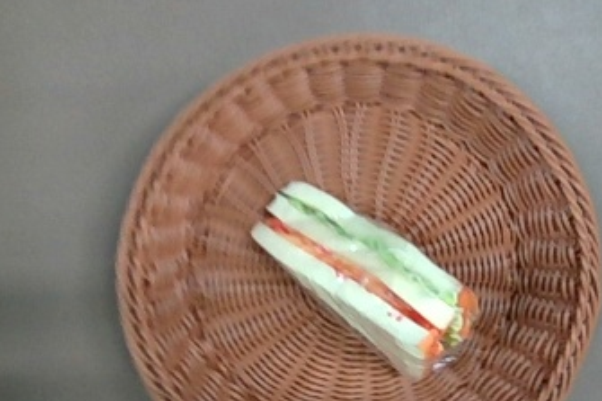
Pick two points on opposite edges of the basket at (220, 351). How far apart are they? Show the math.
Real span ≈ 29.1 cm
Edges: (125, 333), (592, 210)
Span in pixels = √((592 - 125)² + (333 - 210)²) = 483 px
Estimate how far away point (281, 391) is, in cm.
47.5
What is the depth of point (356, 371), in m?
0.469
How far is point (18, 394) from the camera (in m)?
0.490
